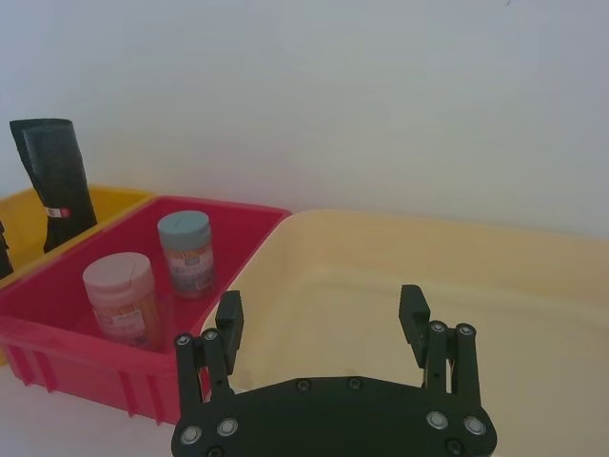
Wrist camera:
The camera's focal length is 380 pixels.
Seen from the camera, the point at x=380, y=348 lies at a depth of 33 cm.
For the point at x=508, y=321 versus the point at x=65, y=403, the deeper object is the point at x=508, y=321.
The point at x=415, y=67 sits 34 cm from the camera.
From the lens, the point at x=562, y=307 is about 35 cm away.
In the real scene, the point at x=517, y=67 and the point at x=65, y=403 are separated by 45 cm, point to point.
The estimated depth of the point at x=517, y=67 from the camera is 31 cm.
